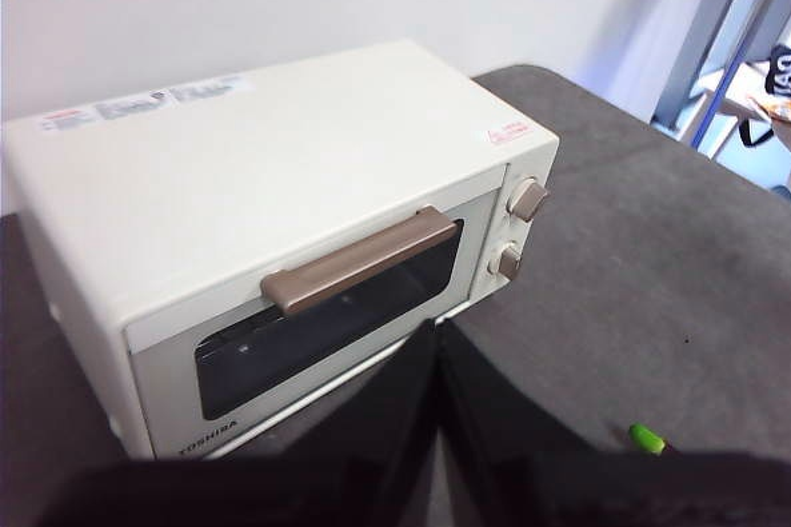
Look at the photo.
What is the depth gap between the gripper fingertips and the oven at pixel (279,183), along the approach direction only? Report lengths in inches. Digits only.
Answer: 11.0
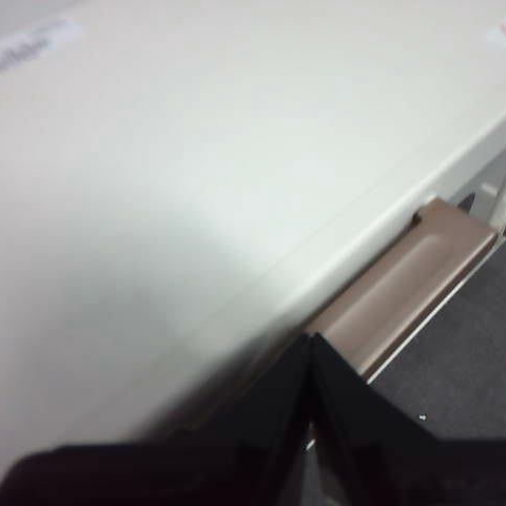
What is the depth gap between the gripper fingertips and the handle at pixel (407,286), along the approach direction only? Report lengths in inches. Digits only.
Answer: 1.6
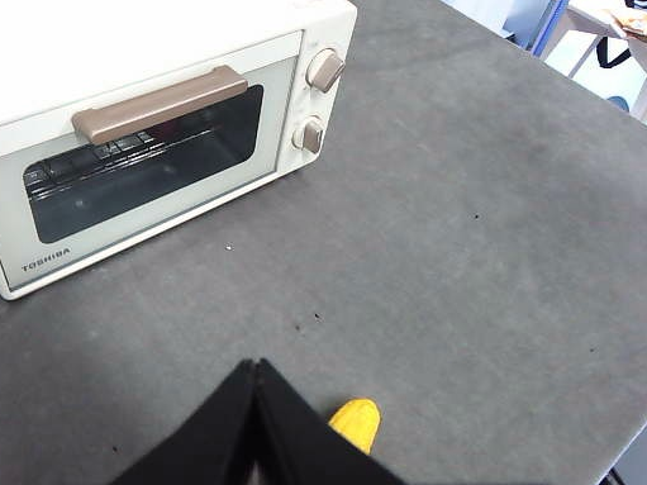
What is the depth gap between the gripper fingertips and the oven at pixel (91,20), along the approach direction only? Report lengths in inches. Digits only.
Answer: 15.1
